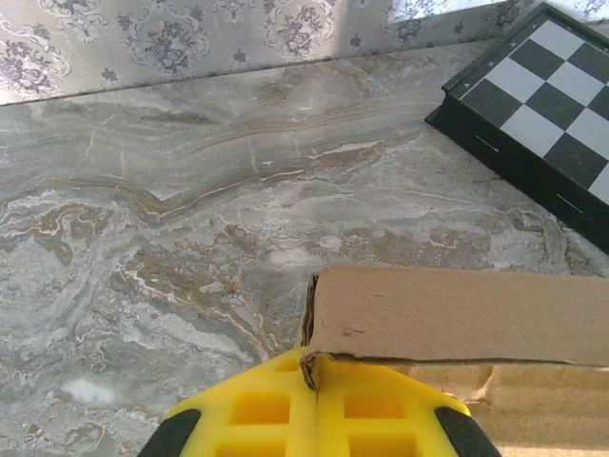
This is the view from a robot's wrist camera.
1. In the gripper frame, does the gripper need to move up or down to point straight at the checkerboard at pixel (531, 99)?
up
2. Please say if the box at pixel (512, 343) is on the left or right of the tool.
right
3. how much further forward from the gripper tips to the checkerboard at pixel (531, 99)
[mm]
~266 millimetres
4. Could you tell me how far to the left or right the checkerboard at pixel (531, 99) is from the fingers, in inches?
7.3 inches right
